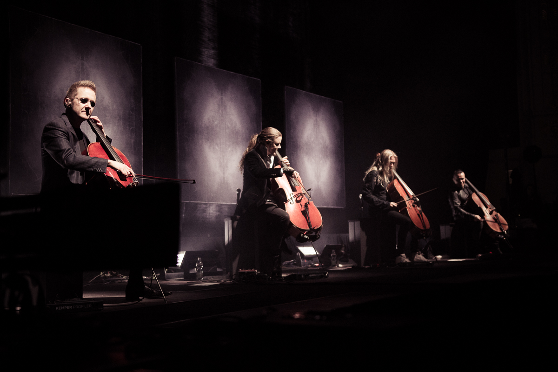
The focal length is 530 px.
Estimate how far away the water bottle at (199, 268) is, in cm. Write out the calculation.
Edges: (199, 257), (199, 280)
Actual size: about 27.0 cm
Size in pixels = 280 - 257 = 23 px
Depth = focal length * actual size / size in pixels = 530 * 27.0 / 23 = 622.2 cm
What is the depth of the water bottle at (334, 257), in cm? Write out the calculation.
Edges: (333, 249), (334, 266)
Actual size: about 23.8 cm
Size in pixels = sqrt((334 - 333)^2 + (266 - 249)^2) = 17 px
Depth = focal length * actual size / size in pixels = 530 * 23.8 / 17 = 742.0 cm
